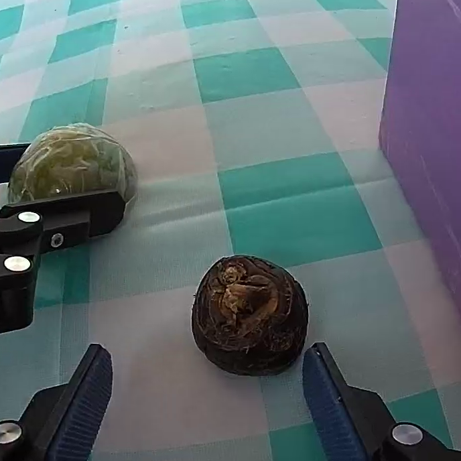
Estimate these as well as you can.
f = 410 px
6 cm of clearance, enough for the dark brown wrinkled fruit at pixel x=248, y=316? Write 1 for yes and 0 for no.
=> 1
